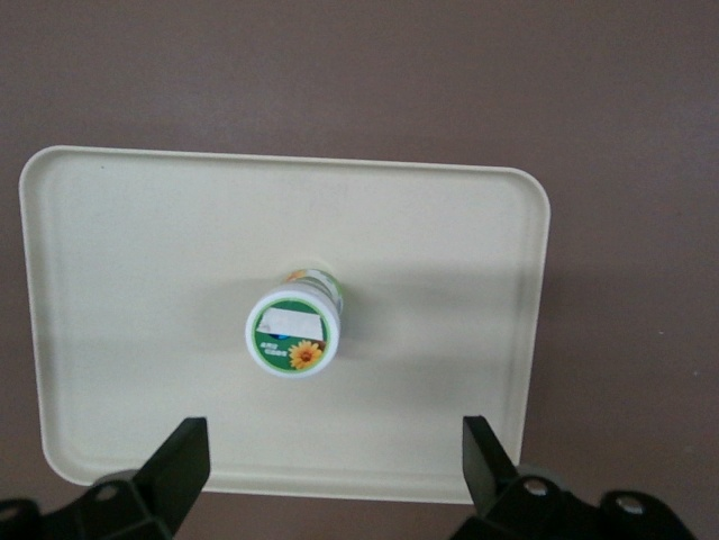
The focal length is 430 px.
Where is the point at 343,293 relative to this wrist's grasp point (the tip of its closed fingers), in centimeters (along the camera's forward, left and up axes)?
(17.8, 0.7, 3.6)

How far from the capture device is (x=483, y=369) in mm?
343

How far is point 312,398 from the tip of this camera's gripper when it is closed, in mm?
202

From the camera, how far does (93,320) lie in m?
0.336

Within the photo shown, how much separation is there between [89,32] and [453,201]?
285mm

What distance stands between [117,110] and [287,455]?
0.969 ft

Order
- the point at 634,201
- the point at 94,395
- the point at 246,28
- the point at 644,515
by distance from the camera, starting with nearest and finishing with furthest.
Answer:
1. the point at 644,515
2. the point at 246,28
3. the point at 634,201
4. the point at 94,395

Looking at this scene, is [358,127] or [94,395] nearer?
[358,127]

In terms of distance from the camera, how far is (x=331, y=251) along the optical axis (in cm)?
32.7

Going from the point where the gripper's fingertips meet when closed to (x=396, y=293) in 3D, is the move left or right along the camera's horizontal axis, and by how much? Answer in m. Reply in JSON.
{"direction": "right", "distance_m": 0.034}

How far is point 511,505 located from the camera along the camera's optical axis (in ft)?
0.292

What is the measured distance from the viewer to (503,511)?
0.286 ft

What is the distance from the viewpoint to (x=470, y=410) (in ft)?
1.144

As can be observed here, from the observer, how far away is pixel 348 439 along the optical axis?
0.354 m

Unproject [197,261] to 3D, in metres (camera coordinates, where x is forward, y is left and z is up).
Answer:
(0.328, 0.127, 0.007)

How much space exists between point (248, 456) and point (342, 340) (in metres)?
0.128

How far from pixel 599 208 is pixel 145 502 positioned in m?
0.333

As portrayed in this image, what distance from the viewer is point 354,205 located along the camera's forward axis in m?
0.321

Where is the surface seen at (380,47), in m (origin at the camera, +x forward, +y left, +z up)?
(0.304, -0.011, 0.157)

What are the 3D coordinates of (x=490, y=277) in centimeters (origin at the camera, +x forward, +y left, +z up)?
(33.0, -9.6, -0.5)

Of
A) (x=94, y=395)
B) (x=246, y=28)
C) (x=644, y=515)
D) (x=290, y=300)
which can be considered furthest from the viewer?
(x=94, y=395)

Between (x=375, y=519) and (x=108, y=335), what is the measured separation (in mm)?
268

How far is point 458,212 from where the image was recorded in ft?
1.054

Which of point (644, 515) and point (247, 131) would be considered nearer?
point (644, 515)

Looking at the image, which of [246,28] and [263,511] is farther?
[263,511]

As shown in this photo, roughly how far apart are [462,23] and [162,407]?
14.60 inches

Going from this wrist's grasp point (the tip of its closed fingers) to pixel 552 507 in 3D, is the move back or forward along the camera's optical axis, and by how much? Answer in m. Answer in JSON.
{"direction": "back", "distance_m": 0.067}
